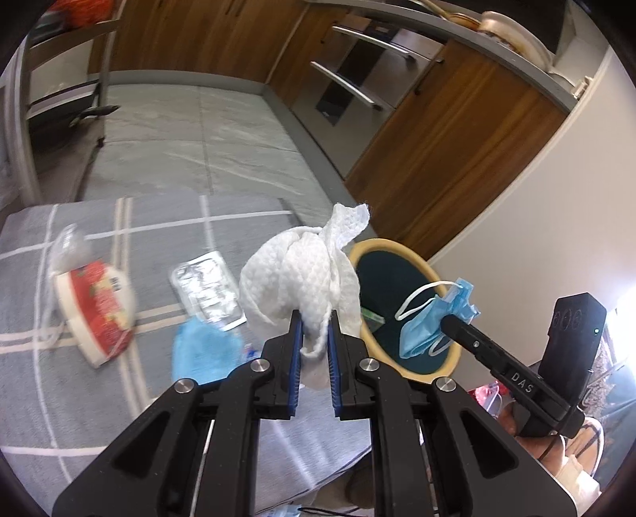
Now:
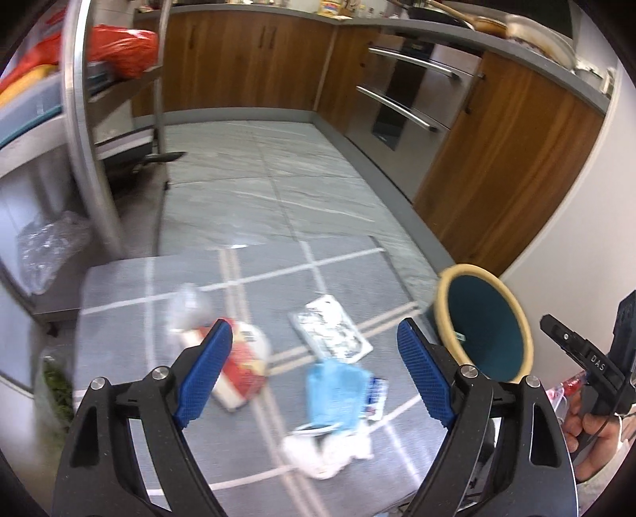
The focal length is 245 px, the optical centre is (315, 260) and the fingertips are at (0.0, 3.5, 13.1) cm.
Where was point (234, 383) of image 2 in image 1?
[96, 335]
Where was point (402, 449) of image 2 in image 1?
[287, 440]
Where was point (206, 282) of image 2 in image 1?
[98, 230]
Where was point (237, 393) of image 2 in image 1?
[99, 346]
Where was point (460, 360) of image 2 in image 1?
[369, 347]
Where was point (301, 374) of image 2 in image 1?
[171, 335]
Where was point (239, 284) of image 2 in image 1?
[127, 233]
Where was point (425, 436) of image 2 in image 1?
[317, 427]
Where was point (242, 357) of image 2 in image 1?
[108, 306]
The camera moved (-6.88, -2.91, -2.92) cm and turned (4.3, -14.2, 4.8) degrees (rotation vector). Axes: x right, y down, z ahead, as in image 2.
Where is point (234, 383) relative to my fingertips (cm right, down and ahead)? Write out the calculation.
Same point in image 1: (96, 335)
Lens distortion: too large to triangulate
Depth by eye ≈ 21.5 cm
Right of the camera ≈ -8.1 cm
Down from the camera ≈ 12.4 cm
Offset = (right, down, depth) - fingertips = (-8.1, 12.4, 21.5) - (0.0, 3.5, 13.1) = (-8.1, 8.9, 8.4) cm
Between the fingers? no
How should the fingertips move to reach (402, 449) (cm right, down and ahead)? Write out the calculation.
Same point in image 1: (287, 440)
Lens distortion: too large to triangulate
Depth by eye ≈ 21.2 cm
Right of the camera ≈ 10.4 cm
Down from the camera ≈ 22.5 cm
Offset = (right, down, depth) - fingertips = (10.4, 22.5, 21.2) - (0.0, 3.5, 13.1) = (10.4, 19.0, 8.1) cm
Between the fingers? no
